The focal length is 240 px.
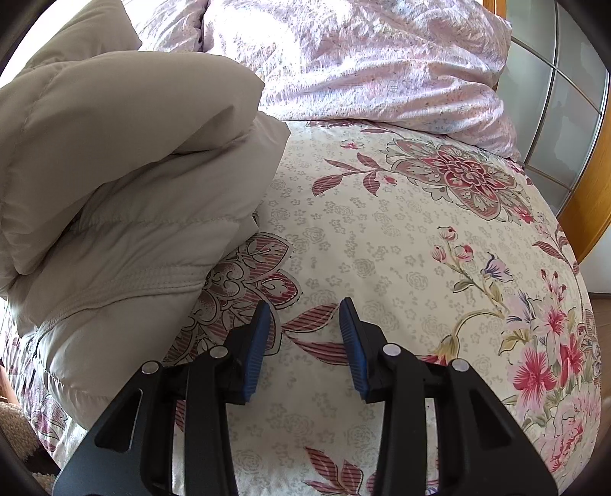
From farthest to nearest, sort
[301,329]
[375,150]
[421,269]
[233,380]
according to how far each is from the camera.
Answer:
[375,150]
[421,269]
[301,329]
[233,380]

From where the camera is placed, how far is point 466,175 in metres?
0.211

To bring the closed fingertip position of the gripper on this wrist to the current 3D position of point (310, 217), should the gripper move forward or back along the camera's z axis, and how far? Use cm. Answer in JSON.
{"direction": "forward", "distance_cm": 4.3}

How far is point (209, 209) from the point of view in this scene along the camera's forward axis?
3.69 inches

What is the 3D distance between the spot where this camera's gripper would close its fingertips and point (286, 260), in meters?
0.037

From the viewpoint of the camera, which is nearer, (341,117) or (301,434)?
(301,434)

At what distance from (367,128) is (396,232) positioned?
0.191m

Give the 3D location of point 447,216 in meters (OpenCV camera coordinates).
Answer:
(0.121, -0.027, 0.171)

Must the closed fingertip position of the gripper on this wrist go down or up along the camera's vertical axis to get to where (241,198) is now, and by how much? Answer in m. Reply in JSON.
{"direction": "up", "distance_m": 0.060}

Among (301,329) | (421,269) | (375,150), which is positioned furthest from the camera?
(375,150)

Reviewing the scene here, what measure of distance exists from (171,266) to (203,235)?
0.063 feet

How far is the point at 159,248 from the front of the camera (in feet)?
0.267

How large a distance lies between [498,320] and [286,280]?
145 mm

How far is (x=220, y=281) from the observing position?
14.0 centimetres

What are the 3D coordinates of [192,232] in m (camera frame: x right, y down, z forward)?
(-0.047, -0.007, 0.090)

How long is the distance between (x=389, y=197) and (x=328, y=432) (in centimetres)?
17.4

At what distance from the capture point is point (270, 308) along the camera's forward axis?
5.04 inches

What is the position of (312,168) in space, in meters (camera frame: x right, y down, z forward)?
(0.007, -0.077, 0.215)

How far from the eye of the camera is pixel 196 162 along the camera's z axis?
0.085 m

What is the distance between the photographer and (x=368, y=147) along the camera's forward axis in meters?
0.241

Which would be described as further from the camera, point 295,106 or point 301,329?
point 295,106

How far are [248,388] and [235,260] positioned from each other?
0.099 metres

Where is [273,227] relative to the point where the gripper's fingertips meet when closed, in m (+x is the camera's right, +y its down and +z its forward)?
(-0.024, -0.052, 0.038)

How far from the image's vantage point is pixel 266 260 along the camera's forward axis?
0.149m

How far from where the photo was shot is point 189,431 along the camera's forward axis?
1.53 inches

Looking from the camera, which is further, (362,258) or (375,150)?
(375,150)
